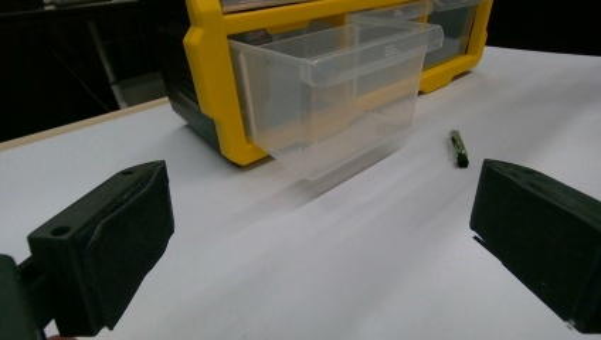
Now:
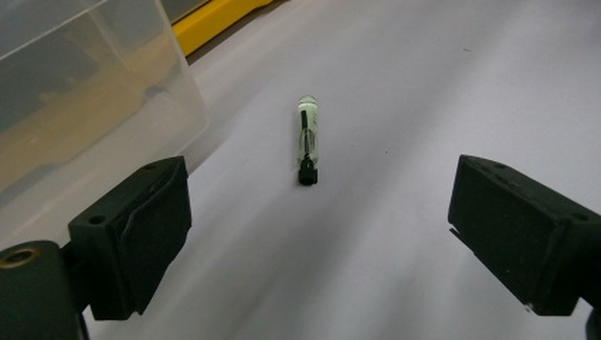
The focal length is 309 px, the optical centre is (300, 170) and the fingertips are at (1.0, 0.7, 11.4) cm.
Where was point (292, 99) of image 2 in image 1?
[442, 135]
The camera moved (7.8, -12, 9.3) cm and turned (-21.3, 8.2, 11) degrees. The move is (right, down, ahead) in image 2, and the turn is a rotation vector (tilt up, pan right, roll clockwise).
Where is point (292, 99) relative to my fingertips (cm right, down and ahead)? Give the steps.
In image 1: (442, 135)
Lens distortion: small
With the camera's turn undone = (442, 135) rotated by (21.3, -8.2, -11) degrees = (385, -12)
Parallax in y = -12 - 99 = -111 px
Pixels from centre = -12 - 170 = -182 px
Depth = (focal length * move down - pixels from centre * move ahead) / parallax = (309 * (-12) - (-182) * 9.3) / (-111) = (-3708 - (-1692.6)) / (-111) = -2015.4 / (-111) = 18.2 cm
Right of the camera = (x - centre x) * depth / focal length = (292 - 300) * 18.2 / 309 = -0.5 cm
Down from the camera = (y - centre y) * depth / focal length = (99 - 170) * 18.2 / 309 = -4.2 cm
From the fingertips = (right, down, depth) - fingertips = (-0.5, -4.2, 18.2) - (1.0, 0.7, 11.4) = (-1.5, -4.9, 6.8) cm
Between the fingers? no
